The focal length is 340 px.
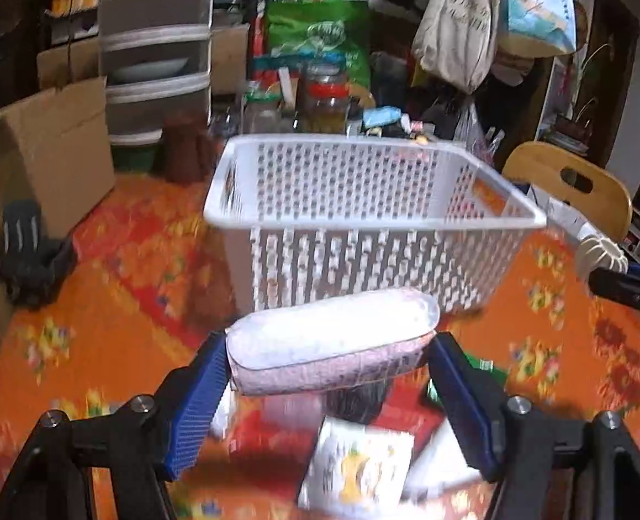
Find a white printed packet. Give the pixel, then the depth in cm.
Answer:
(356, 467), 19.6 cm

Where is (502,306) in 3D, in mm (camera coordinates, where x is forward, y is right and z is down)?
(358, 215, 57)

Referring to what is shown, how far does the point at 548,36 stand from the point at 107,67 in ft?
3.593

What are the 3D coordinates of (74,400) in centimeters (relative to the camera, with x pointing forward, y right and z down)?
(21.8, -21.2, 12.3)

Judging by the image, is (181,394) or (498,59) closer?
(181,394)

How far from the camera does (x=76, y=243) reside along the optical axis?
0.388 m

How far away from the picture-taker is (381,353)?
0.110 metres

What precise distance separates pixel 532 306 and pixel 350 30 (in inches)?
42.49

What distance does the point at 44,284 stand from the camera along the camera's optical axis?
0.276 m

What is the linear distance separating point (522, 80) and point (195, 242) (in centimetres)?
112.8

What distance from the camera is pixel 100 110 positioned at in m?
0.431

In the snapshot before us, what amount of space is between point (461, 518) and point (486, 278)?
8.75 inches

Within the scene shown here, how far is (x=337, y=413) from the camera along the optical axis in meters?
0.226

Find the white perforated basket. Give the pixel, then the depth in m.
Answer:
(368, 224), 0.236 m

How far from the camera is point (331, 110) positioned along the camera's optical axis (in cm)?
65.7

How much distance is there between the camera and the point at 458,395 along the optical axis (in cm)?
8.1

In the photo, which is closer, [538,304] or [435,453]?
[435,453]

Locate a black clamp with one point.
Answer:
(28, 251)

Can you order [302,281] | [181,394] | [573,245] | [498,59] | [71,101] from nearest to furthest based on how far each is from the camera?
[181,394] < [302,281] < [71,101] < [573,245] < [498,59]

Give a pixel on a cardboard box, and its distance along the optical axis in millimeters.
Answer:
(47, 157), 327 millimeters

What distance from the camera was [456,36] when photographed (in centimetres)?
75.3
